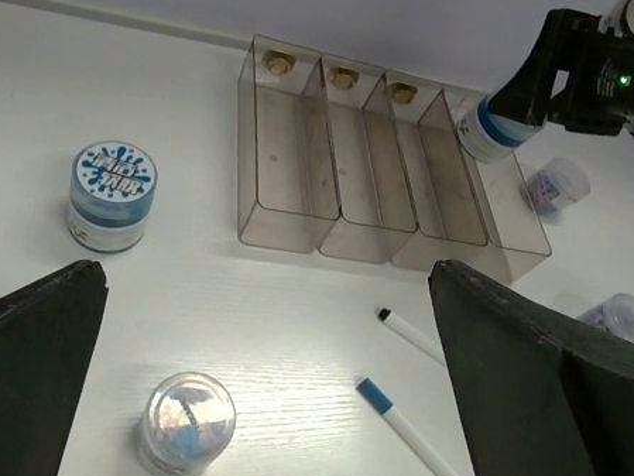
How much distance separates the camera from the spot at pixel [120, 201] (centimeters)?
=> 39.9 centimeters
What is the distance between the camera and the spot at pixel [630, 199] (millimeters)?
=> 802 millimeters
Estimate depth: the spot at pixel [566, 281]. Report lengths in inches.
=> 25.6 inches
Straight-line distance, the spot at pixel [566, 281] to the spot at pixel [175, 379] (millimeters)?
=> 476 millimeters
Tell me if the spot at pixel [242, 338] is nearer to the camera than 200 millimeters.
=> no
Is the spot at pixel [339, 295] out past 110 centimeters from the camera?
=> no
